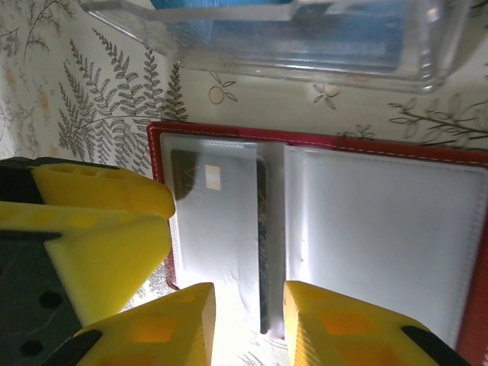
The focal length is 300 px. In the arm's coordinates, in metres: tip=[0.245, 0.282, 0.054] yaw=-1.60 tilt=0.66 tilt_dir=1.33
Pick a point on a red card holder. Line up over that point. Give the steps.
Red card holder: pixel (473, 333)
Where the gripper would land: (299, 250)
Offset right in the image ~ 0.058 m
Offset up in the image ~ -0.012 m
Image right, in the arm's axes = (cos(yaw), sin(yaw)) = (cos(-1.60), sin(-1.60)) = (-0.029, -1.000)
Image up, in the arm's axes = (-sin(yaw), cos(yaw)) = (1.000, -0.029)
Move = offset right * image right + offset up * image up = 0.058 * (-0.029, -1.000) + (-0.012) * (1.000, -0.029) = (-0.014, -0.058) m
New position = tip + move = (0.245, 0.282) + (-0.014, -0.058) = (0.231, 0.224) m
Distance to move = sqrt((-0.014)**2 + (-0.058)**2) = 0.060 m
Lined up already (within 0.02 m)? 0.060 >= 0.02, so no
